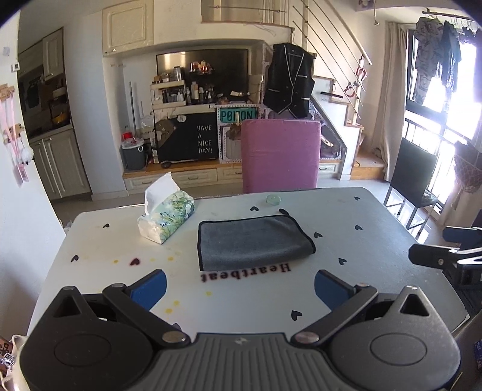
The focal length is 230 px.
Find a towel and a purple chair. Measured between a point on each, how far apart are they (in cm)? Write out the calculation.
Towel: at (255, 242), depth ~ 61.3 cm
Purple chair: at (280, 155), depth ~ 196.9 cm
Difference across the image ~ 72.8 cm
Depth difference = 196.9 - 61.3 = 135.6 cm
Straight-line distance = sqrt(difference across the image**2 + depth difference**2) = sqrt(72.8**2 + 135.6**2) = 153.9 cm
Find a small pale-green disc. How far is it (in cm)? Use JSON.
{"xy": [273, 199], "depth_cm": 78.6}
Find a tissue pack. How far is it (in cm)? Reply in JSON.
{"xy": [165, 217], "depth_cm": 60.8}
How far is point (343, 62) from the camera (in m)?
1.678
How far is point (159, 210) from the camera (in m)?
0.605
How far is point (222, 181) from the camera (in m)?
2.327
